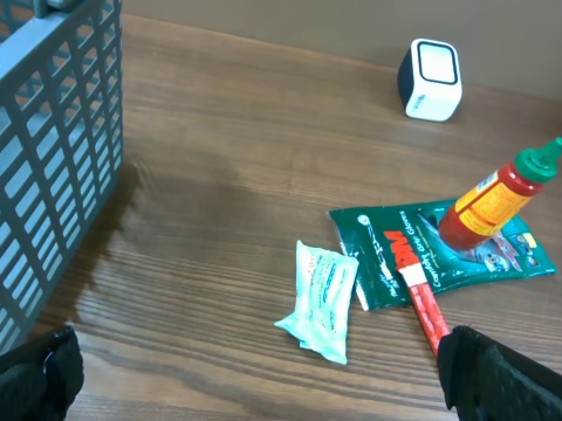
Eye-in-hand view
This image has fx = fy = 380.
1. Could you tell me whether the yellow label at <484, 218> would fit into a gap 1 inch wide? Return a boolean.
false
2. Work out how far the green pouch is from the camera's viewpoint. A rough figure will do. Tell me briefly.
About 20 inches.
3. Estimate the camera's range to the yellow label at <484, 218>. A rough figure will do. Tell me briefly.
Depth: 17 inches.
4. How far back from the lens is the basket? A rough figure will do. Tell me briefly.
Somewhere near 7 inches.
